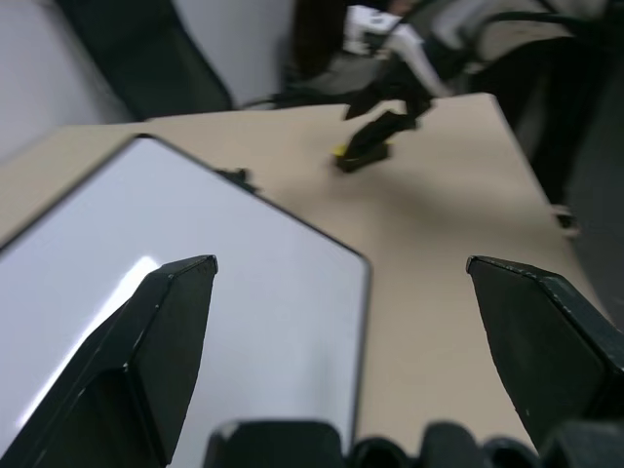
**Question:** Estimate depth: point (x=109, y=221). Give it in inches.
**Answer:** Depth: 8.6 inches.

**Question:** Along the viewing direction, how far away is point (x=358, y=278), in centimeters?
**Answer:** Estimated at 29.2 centimeters.

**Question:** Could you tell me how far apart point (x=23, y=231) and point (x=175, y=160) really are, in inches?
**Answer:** roughly 4.3 inches

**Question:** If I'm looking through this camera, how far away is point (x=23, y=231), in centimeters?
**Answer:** Its depth is about 19.2 centimeters.

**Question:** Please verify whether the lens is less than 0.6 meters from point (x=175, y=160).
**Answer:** Yep.

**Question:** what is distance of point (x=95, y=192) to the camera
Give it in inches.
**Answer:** The camera is 8.8 inches from point (x=95, y=192).

